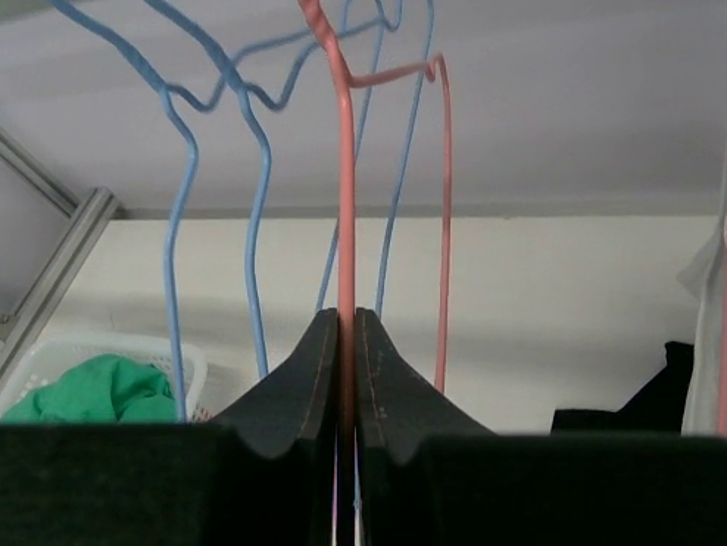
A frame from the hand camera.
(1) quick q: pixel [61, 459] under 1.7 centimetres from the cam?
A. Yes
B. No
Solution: B. No
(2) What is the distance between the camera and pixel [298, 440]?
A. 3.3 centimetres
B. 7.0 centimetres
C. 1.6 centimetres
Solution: B. 7.0 centimetres
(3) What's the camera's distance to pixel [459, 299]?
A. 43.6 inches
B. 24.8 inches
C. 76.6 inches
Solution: B. 24.8 inches
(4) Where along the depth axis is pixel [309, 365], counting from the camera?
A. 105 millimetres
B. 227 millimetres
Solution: A. 105 millimetres
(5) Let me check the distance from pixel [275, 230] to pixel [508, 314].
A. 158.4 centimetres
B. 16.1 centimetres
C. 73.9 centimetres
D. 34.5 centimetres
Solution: D. 34.5 centimetres
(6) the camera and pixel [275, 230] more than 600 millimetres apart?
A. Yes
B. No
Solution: A. Yes
